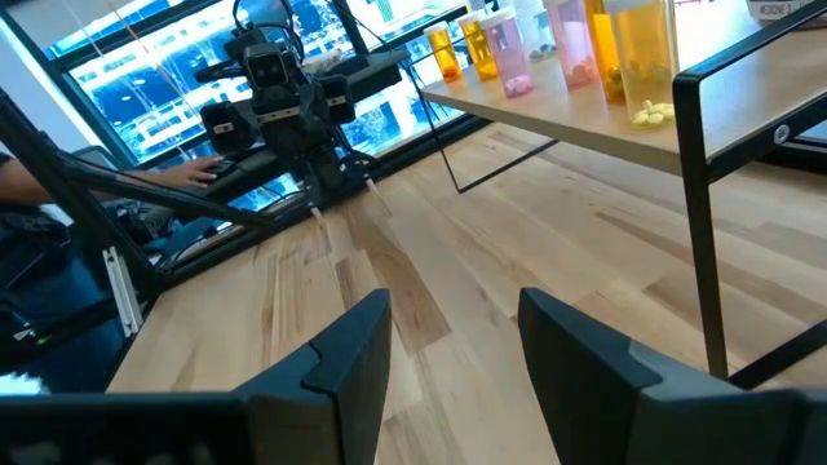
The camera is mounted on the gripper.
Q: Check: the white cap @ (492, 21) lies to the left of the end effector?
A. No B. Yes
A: A.
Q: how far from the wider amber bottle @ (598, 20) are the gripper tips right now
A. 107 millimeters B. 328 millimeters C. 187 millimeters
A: C.
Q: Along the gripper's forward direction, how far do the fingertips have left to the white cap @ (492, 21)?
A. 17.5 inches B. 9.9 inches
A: B.
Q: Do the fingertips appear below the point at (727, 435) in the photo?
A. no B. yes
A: A.
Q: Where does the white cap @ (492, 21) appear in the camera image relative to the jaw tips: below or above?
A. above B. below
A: A.
